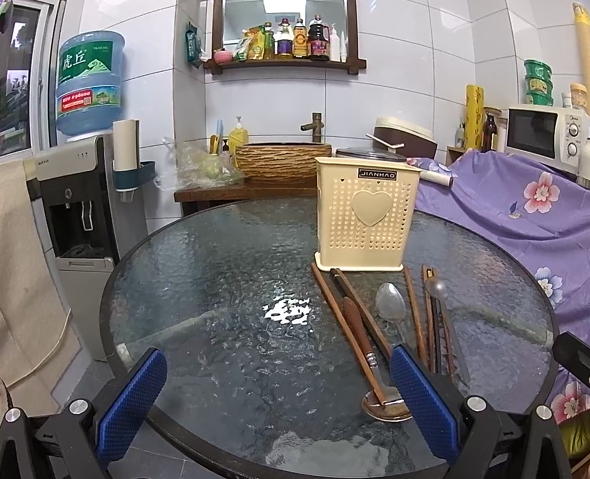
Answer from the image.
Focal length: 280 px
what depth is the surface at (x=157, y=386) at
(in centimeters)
9.1 cm.
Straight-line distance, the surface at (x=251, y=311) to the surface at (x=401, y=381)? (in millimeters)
234 mm.
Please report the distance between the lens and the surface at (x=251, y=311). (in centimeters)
30.8 cm.
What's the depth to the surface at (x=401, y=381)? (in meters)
0.095 m.
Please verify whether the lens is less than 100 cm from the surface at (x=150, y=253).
Yes.
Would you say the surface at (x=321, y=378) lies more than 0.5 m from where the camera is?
No.
